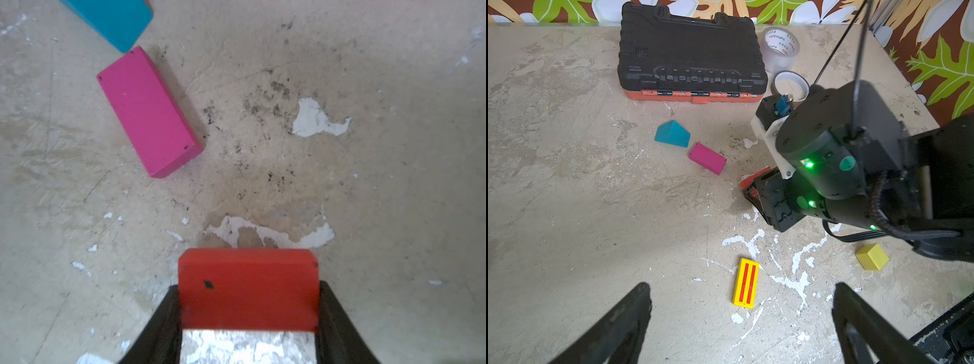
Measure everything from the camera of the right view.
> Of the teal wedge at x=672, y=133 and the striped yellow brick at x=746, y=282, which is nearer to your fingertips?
The striped yellow brick
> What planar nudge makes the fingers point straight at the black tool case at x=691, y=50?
88mm left / 118mm up
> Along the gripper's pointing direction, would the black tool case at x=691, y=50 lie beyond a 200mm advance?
Yes
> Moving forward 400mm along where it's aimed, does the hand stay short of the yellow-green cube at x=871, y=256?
No
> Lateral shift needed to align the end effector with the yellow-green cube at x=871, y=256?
212mm right
